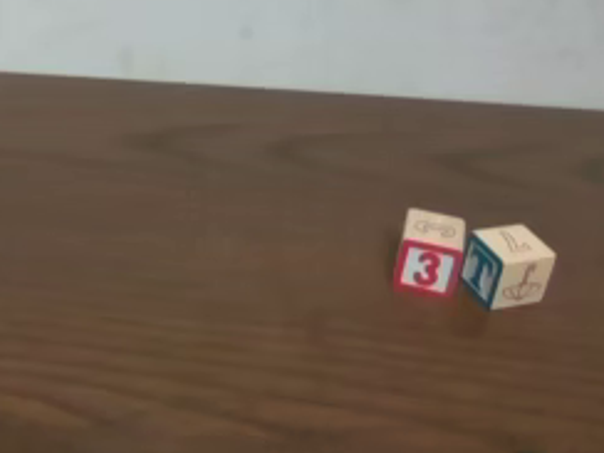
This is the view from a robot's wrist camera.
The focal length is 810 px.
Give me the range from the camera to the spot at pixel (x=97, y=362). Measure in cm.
34.4 centimeters

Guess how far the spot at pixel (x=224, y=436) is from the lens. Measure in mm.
319 millimeters

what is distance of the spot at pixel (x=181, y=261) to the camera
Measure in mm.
416 millimeters

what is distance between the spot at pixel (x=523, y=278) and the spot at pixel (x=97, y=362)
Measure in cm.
20.7 centimeters

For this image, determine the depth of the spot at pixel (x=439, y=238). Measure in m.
0.406 meters

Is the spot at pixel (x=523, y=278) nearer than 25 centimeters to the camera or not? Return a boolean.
false

